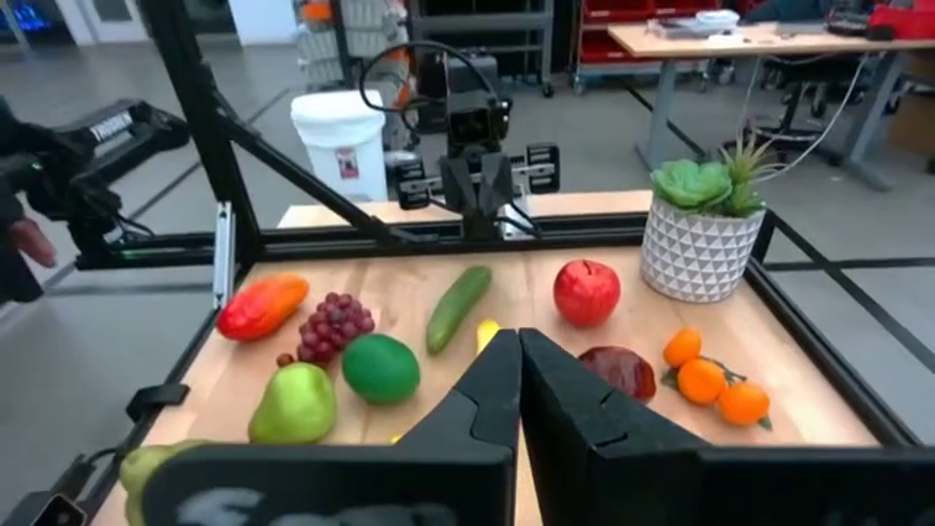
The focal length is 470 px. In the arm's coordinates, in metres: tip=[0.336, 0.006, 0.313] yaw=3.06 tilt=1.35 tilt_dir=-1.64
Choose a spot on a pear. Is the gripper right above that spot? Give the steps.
Pear: at (297, 409)
Spot straight below the gripper: below the image
Gap right in the image ≈ -0.186 m
Gap up in the image ≈ 0.211 m
Image right, in the arm's axes = (cos(yaw), sin(yaw)) = (cos(3.06), sin(3.06)) = (-0.997, 0.082)
Image up, in the arm's axes = (-sin(yaw), cos(yaw)) = (-0.082, -0.997)
Move = gap right × image right + gap up × image up = -0.186 × (-0.997, 0.082) + 0.211 × (-0.082, -0.997) = (0.168, -0.226) m
Target = tip + move = (0.336, 0.006) + (0.168, -0.226) = (0.504, -0.220) m
Length of the move = √(0.168² + (-0.226)²) = 0.282 m
Lined up (within 0.02 m)? 0.282 ≥ 0.02, so no
